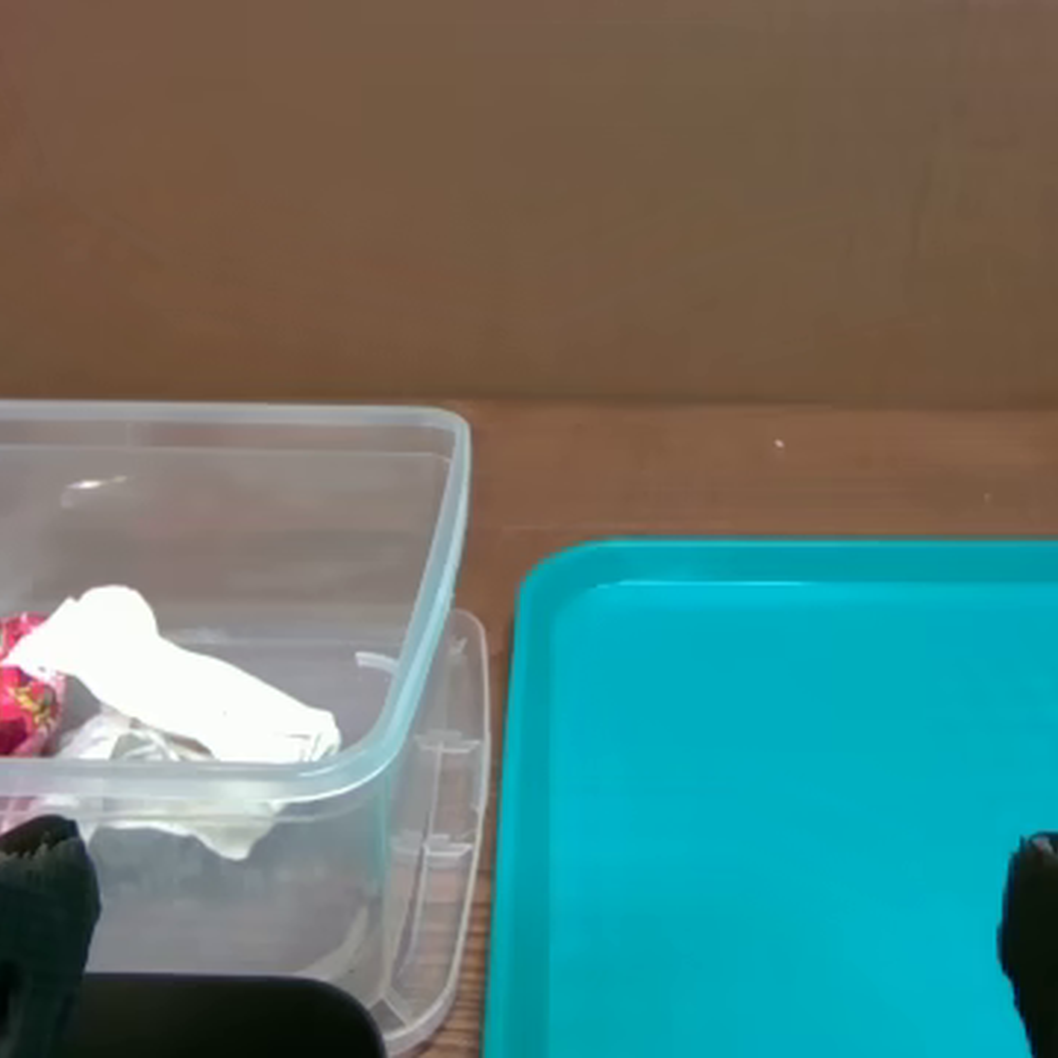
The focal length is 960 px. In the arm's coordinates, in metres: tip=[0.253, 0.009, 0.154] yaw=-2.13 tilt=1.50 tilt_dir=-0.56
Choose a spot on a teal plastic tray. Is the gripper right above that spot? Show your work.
Teal plastic tray: at (815, 715)
Spot straight below the gripper: below the image
Error right in the image ≈ 0.102 m
Error up in the image ≈ 0.211 m
Image right, in the arm's axes = (cos(yaw), sin(yaw)) = (cos(-2.13), sin(-2.13)) = (-0.531, -0.848)
Image up, in the arm's axes = (-sin(yaw), cos(yaw)) = (0.848, -0.531)
Move = error right · image right + error up · image up = 0.102 · (-0.531, -0.848) + 0.211 · (0.848, -0.531) = (0.125, -0.199) m
Goal = tip + move = (0.253, 0.009) + (0.125, -0.199) = (0.378, -0.190) m
Length of the move = √(0.125² + (-0.199)²) = 0.235 m
Lined up (within 0.02 m)? 0.235 ≥ 0.02, so no
